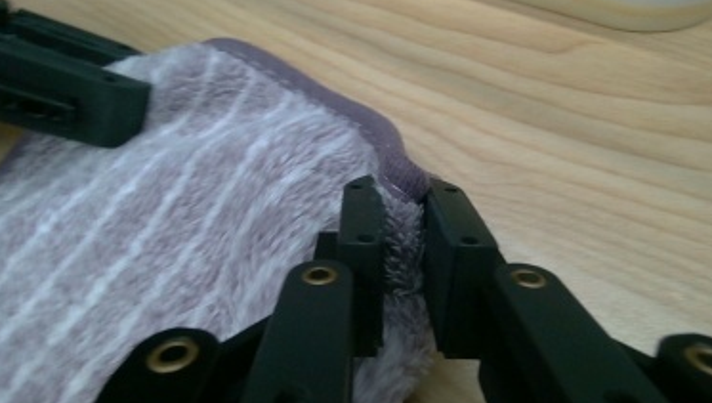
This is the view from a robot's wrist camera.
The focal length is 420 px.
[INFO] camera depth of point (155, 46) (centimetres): 17
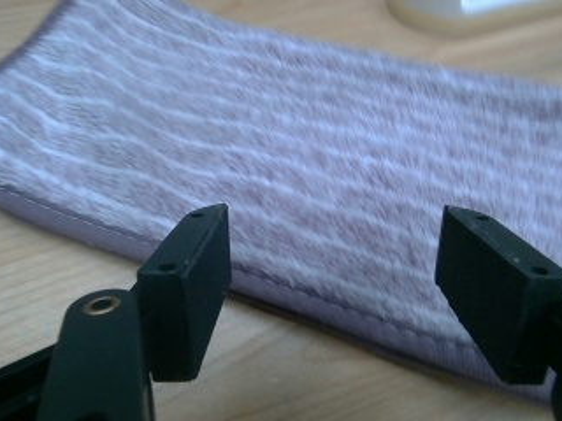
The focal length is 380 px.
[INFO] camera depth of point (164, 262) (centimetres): 7
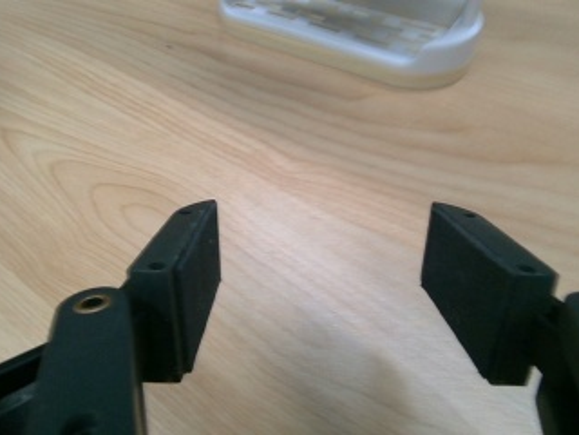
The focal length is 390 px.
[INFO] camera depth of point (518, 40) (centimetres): 25
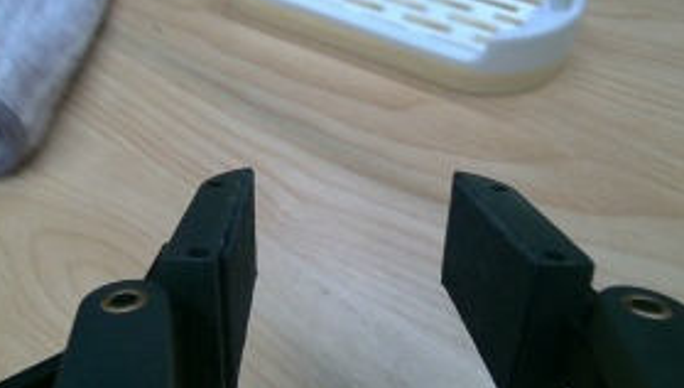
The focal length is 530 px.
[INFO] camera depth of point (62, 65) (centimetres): 22
